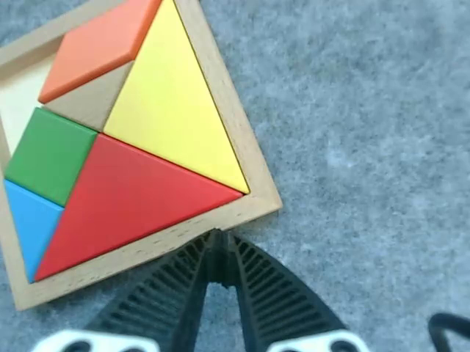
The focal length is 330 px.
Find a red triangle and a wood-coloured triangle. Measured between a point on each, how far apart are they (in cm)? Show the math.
Red triangle: at (129, 193), depth ~ 13.7 cm
Wood-coloured triangle: at (87, 104), depth ~ 14.4 cm
Difference across the image ~ 4.4 cm
Depth difference = 14.4 - 13.7 = 0.7 cm
Total distance = sqrt(difference across the image**2 + depth difference**2) = sqrt(4.4**2 + 0.7**2) = 4.5 cm
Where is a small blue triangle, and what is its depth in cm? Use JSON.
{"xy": [37, 215], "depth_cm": 14.2}
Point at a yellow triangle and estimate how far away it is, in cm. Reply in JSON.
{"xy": [164, 113], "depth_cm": 13.9}
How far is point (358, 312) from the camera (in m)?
0.12
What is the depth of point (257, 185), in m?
0.13
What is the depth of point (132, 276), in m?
0.14
